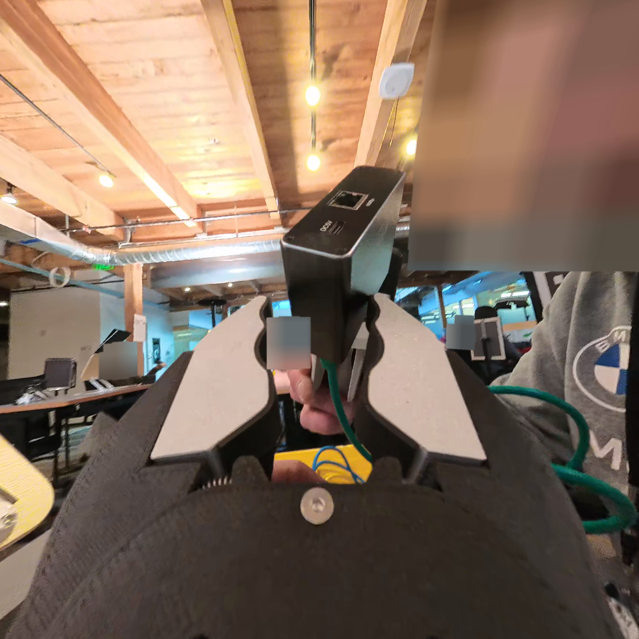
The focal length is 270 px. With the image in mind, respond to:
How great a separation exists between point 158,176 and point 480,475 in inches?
154.88

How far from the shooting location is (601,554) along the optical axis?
0.300 metres

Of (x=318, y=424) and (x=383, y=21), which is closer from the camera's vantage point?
(x=318, y=424)

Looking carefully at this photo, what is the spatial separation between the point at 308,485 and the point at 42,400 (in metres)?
2.966

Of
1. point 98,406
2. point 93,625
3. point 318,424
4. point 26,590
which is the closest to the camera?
point 93,625

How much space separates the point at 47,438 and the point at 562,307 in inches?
133.23

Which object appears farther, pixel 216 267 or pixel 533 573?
pixel 216 267

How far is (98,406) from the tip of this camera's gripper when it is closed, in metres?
2.686

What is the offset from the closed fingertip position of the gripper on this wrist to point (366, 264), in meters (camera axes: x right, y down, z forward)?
(0.020, -0.013, -0.029)

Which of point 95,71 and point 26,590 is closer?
point 26,590

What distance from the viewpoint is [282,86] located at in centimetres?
248.1

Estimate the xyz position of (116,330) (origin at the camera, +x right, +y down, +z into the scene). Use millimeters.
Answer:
(-1735, 98, 2289)

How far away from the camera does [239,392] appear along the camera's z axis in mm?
76

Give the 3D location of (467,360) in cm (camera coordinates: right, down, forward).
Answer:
(121.1, 33.9, 219.5)

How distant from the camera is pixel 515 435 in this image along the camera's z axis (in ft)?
0.213

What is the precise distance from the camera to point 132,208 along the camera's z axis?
159.42 inches

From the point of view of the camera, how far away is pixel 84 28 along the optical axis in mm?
1902

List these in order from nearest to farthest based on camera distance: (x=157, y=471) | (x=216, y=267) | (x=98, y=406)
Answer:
(x=157, y=471) < (x=98, y=406) < (x=216, y=267)

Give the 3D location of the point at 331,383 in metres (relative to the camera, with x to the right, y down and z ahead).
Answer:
(0.007, 0.038, 0.157)

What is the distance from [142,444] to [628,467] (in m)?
0.401

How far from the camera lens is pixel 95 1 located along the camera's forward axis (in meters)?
1.776

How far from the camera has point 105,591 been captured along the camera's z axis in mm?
40

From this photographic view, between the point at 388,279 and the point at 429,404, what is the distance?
223mm

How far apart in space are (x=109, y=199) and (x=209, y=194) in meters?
1.395

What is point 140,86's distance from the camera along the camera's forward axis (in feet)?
7.665

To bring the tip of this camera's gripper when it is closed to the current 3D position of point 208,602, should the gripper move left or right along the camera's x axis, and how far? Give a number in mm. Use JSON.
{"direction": "left", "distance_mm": 16}

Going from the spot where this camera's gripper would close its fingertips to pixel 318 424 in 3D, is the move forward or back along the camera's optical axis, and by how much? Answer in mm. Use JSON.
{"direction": "forward", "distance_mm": 91}
